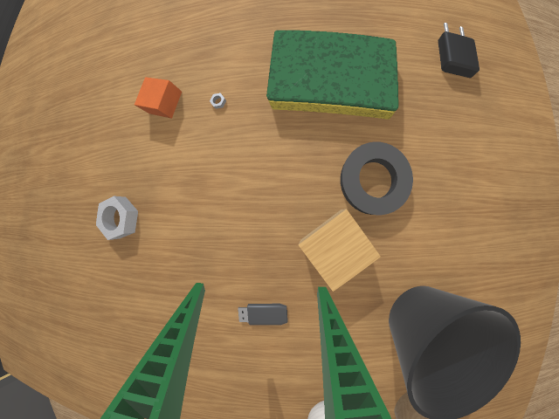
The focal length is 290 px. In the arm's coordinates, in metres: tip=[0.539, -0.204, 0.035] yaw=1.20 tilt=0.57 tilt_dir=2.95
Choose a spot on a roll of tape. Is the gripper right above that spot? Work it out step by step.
Roll of tape: at (396, 173)
Spot straight below the gripper: (280, 261)
Gap right in the image ≈ 0.096 m
Gap up in the image ≈ 0.076 m
Image right, in the arm's axes = (cos(yaw), sin(yaw)) = (cos(1.20), sin(1.20)) = (0.362, 0.932)
Image up, in the arm's axes = (-sin(yaw), cos(yaw)) = (-0.932, 0.362)
Move = gap right × image right + gap up × image up = 0.096 × (0.362, 0.932) + 0.076 × (-0.932, 0.362) = (-0.036, 0.117) m
New position = tip + move = (0.539, -0.204) + (-0.036, 0.117) = (0.503, -0.087) m
Length of the move = √((-0.036)² + 0.117²) = 0.122 m
Lined up (within 0.02 m)? 0.122 ≥ 0.02, so no
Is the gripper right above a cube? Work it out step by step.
Cube: at (339, 249)
Spot straight below the gripper: (280, 261)
Gap right in the image ≈ 0.047 m
Gap up in the image ≈ 0.017 m
Image right, in the arm's axes = (cos(yaw), sin(yaw)) = (cos(1.20), sin(1.20)) = (0.362, 0.932)
Image up, in the arm's axes = (-sin(yaw), cos(yaw)) = (-0.932, 0.362)
Move = gap right × image right + gap up × image up = 0.047 × (0.362, 0.932) + 0.017 × (-0.932, 0.362) = (0.001, 0.050) m
New position = tip + move = (0.539, -0.204) + (0.001, 0.050) = (0.540, -0.154) m
Length of the move = √(0.001² + 0.050²) = 0.050 m
Lined up (within 0.02 m)? 0.050 ≥ 0.02, so no
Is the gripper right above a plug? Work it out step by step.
Plug: at (264, 314)
Spot straight below the gripper: (280, 261)
Gap right in the image ≈ -0.013 m
Gap up in the image ≈ -0.048 m
Image right, in the arm's axes = (cos(yaw), sin(yaw)) = (cos(1.20), sin(1.20)) = (0.362, 0.932)
Image up, in the arm's axes = (-sin(yaw), cos(yaw)) = (-0.932, 0.362)
Move = gap right × image right + gap up × image up = -0.013 × (0.362, 0.932) + (-0.048) × (-0.932, 0.362) = (0.040, -0.029) m
New position = tip + move = (0.539, -0.204) + (0.040, -0.029) = (0.579, -0.233) m
Length of the move = √(0.040² + (-0.029)²) = 0.049 m
Lined up (within 0.02 m)? 0.049 ≥ 0.02, so no
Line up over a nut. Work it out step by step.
Nut: at (216, 98)
Spot straight below the gripper: (280, 261)
Gap right in the image ≈ -0.064 m
Gap up in the image ≈ 0.150 m
Image right, in the arm's axes = (cos(yaw), sin(yaw)) = (cos(1.20), sin(1.20)) = (0.362, 0.932)
Image up, in the arm's axes = (-sin(yaw), cos(yaw)) = (-0.932, 0.362)
Move = gap right × image right + gap up × image up = -0.064 × (0.362, 0.932) + 0.150 × (-0.932, 0.362) = (-0.163, -0.005) m
New position = tip + move = (0.539, -0.204) + (-0.163, -0.005) = (0.376, -0.209) m
Length of the move = √((-0.163)² + (-0.005)²) = 0.163 m
Lined up already (within 0.02 m)? 0.163 ≥ 0.02, so no
